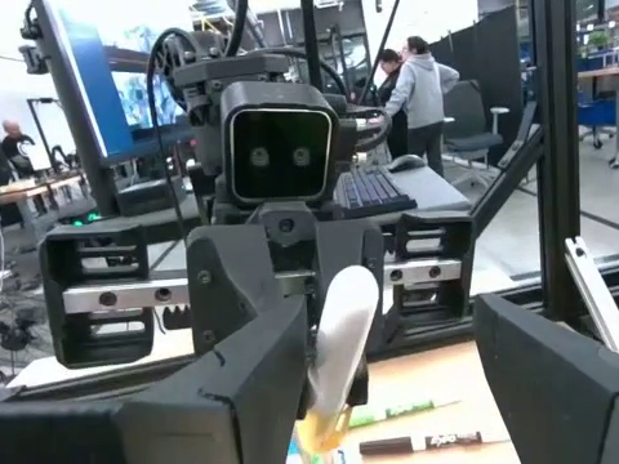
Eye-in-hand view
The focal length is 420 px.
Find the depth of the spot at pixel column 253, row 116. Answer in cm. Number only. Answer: 17.7
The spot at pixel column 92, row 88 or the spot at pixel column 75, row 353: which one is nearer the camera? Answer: spot at pixel column 75, row 353
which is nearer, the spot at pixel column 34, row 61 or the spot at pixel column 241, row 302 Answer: spot at pixel column 241, row 302
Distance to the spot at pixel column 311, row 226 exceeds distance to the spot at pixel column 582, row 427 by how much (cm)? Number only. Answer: 12.7
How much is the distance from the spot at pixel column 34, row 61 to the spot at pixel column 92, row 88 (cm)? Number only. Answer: 18.0
